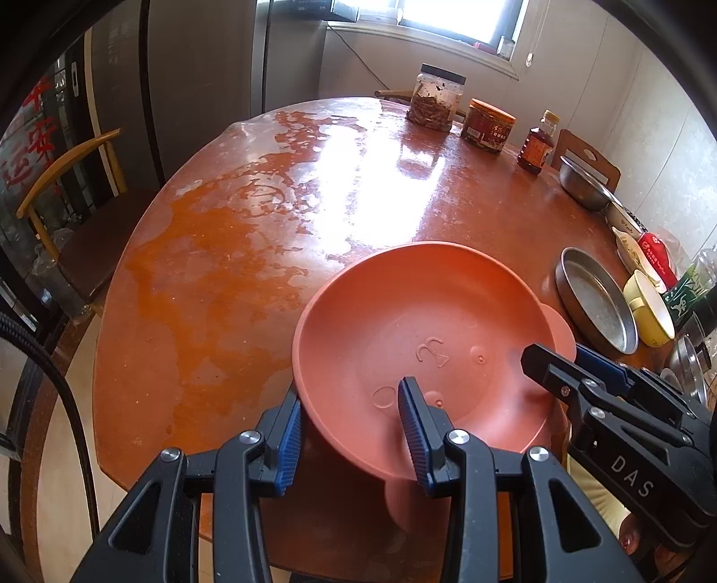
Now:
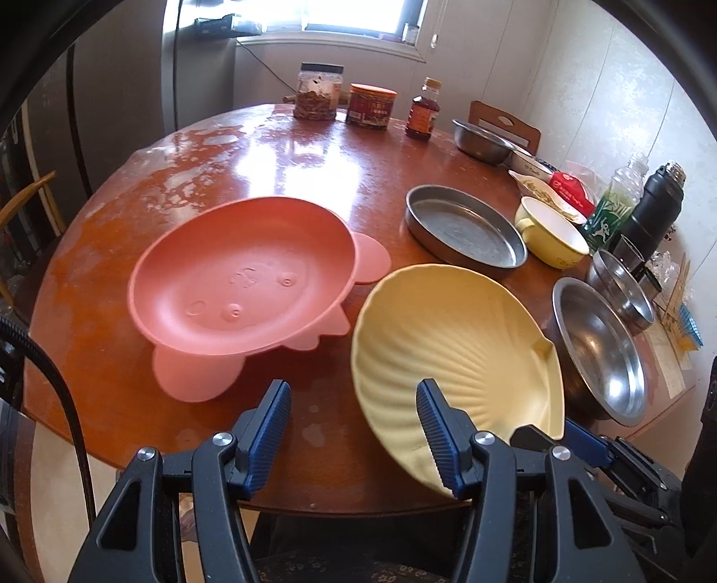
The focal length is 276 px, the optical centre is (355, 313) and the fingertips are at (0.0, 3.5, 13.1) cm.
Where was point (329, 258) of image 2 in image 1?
[518, 332]
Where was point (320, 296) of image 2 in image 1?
[526, 387]
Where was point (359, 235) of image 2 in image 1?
[547, 313]
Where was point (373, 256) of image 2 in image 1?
[561, 340]
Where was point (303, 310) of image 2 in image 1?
[516, 406]
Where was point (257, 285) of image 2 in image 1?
[450, 364]
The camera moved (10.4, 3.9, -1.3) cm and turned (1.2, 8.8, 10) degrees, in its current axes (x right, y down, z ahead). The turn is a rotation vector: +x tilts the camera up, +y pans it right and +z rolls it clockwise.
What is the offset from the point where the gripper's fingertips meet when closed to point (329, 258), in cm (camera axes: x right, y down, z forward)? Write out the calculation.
In image 1: (518, 332)
Lens distortion: too large to triangulate
Estimated depth ≈ 18.5 cm
Right of the camera = (x - centre x) · depth / focal length = (329 - 355) · 18.5 / 276 = -1.7 cm
Down from the camera = (y - centre y) · depth / focal length = (258 - 313) · 18.5 / 276 = -3.7 cm
From the fingertips = (right, down, depth) - fingertips = (-1.7, -3.7, 18.5) - (0.0, 3.5, 13.1) = (-1.7, -7.2, 5.4) cm
Would the fingertips close on that exact spot? no
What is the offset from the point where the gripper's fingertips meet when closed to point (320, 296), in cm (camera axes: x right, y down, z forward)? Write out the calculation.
In image 1: (526, 387)
Lens distortion: too large to triangulate
Estimated depth ≈ 16.6 cm
Right of the camera = (x - centre x) · depth / focal length = (320 - 355) · 16.6 / 276 = -2.1 cm
Down from the camera = (y - centre y) · depth / focal length = (296 - 313) · 16.6 / 276 = -1.0 cm
From the fingertips = (right, down, depth) - fingertips = (-2.1, -1.0, 16.6) - (0.0, 3.5, 13.1) = (-2.1, -4.5, 3.5) cm
Would the fingertips close on that exact spot? no
